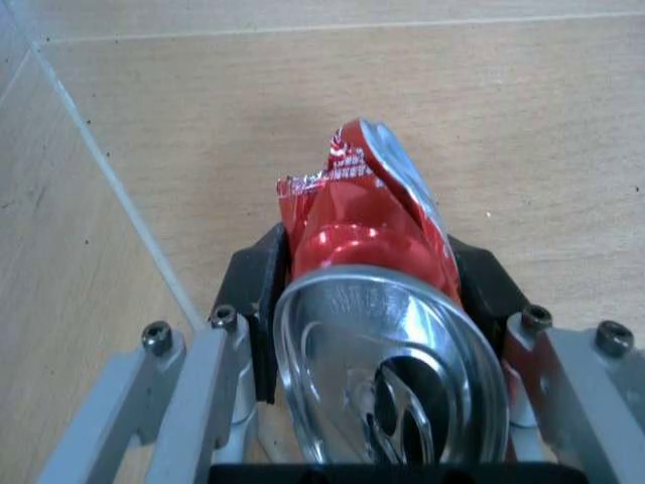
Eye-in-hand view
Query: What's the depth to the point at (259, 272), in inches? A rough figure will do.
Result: Depth: 4 in.
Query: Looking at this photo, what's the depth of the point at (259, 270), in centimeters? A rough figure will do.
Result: 11 cm, roughly.
